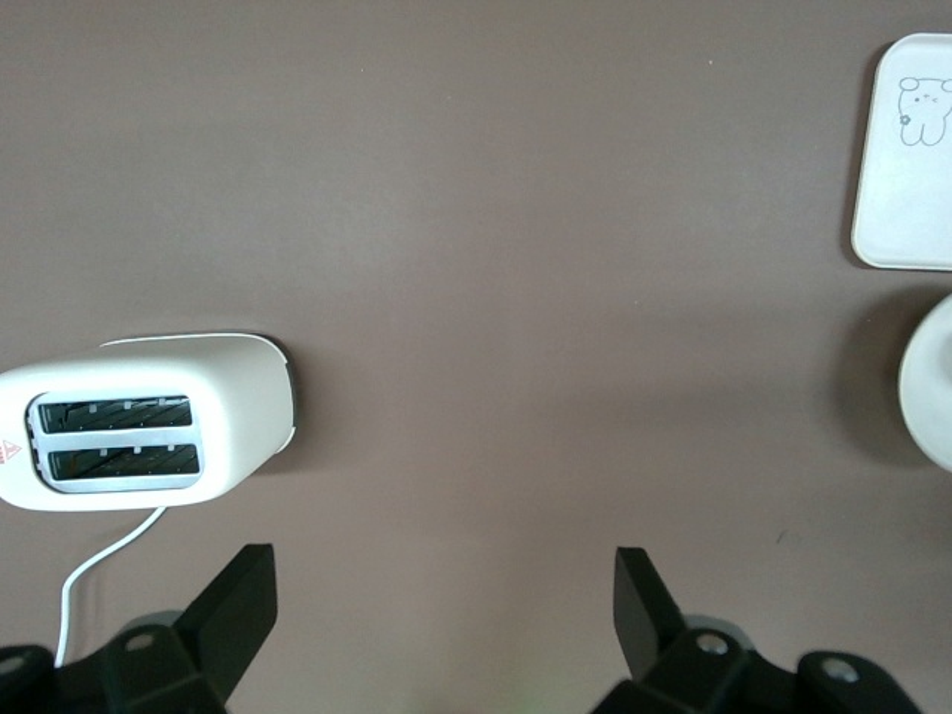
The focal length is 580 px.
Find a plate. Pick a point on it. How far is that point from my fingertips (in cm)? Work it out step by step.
Where the fingertips would meet: pixel (444, 581), depth ≈ 16.4 cm
Plate: pixel (903, 200), depth ≈ 57.4 cm
Ahead = object depth - fingertip depth = 57.4 - 16.4 = 41.0 cm
Right of the fingertips ≈ 43.5 cm
Down from the fingertips ≈ -22.6 cm
Straight-line distance = √(ahead² + right² + down²) = √(41.0² + 43.5² + (-22.6)²) = 63.9 cm
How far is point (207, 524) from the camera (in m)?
0.657
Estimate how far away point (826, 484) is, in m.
0.637
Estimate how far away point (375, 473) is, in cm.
64.2
